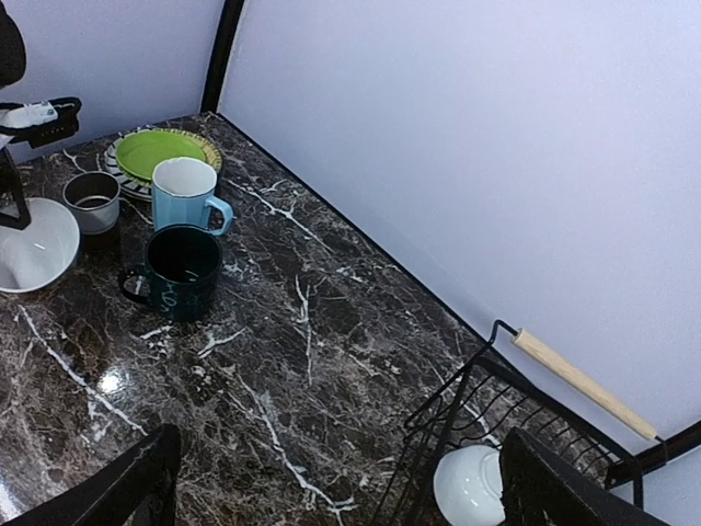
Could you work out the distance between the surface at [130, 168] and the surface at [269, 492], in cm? Around 48.8cm
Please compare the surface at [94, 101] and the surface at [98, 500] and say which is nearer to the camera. The surface at [98, 500]
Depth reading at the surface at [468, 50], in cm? Around 44.9cm
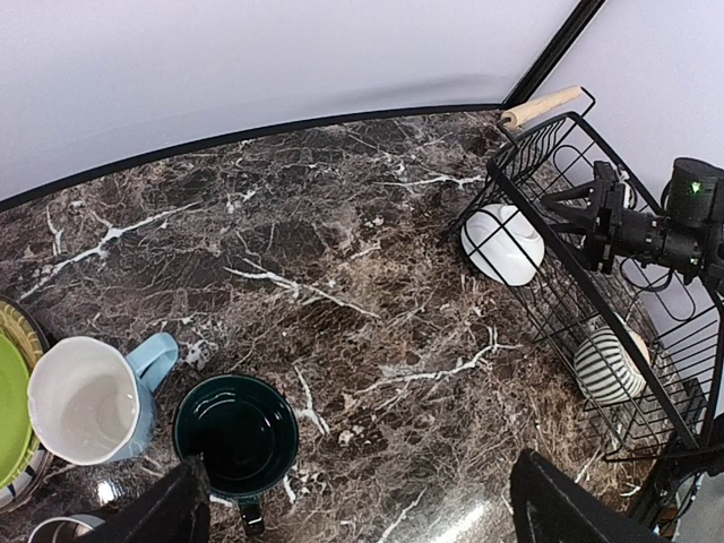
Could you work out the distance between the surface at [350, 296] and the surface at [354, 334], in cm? Around 4.2cm
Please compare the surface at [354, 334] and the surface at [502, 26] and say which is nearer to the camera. The surface at [354, 334]
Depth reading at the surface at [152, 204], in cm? Around 38.9cm
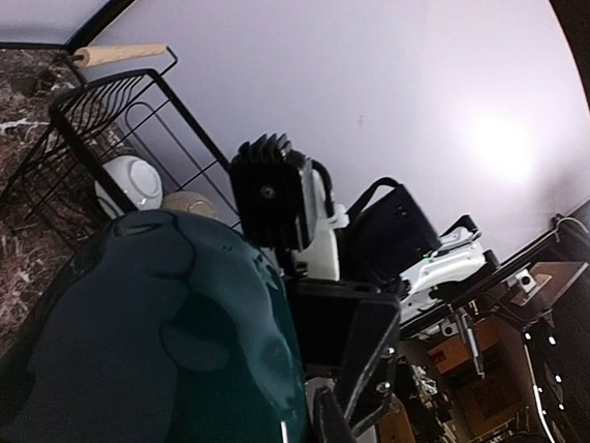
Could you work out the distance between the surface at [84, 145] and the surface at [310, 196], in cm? Around 21.0cm
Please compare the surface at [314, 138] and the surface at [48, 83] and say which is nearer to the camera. The surface at [48, 83]
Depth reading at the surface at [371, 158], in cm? Around 71.4cm
